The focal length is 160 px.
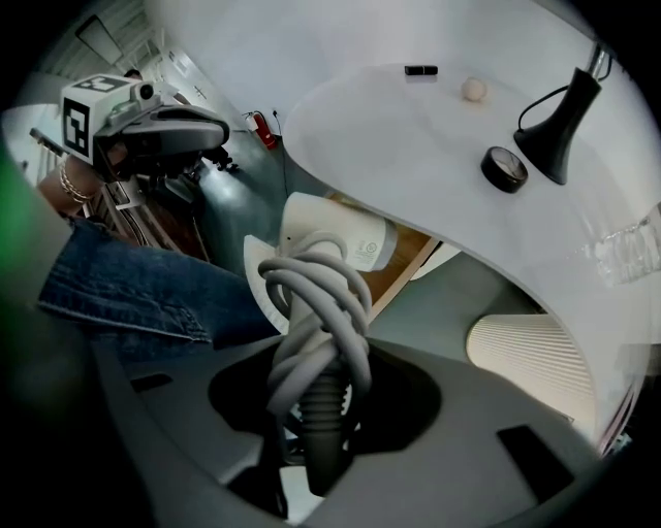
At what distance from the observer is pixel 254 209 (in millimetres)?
1371

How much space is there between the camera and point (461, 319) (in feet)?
2.26

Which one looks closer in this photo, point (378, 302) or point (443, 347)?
point (378, 302)

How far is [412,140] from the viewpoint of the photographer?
0.473 feet

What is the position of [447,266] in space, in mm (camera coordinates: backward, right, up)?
(-777, 678, -25)

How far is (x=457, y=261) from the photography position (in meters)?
0.77

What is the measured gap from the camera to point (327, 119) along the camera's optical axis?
0.20 metres

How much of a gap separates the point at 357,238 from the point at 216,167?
2.90m

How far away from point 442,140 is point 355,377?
0.805 feet

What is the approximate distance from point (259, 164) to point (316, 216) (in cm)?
196.5

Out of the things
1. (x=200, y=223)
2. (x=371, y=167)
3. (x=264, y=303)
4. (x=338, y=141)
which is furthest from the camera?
(x=200, y=223)

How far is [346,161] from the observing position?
0.16 m

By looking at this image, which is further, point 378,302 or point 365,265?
point 378,302

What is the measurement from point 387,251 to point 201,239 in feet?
6.01

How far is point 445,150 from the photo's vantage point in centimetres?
13.0

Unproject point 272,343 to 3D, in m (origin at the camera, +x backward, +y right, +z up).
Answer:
(-0.082, -0.033, -0.048)

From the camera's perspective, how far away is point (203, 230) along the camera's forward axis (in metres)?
1.53

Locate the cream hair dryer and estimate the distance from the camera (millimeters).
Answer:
(341, 243), 131 millimeters
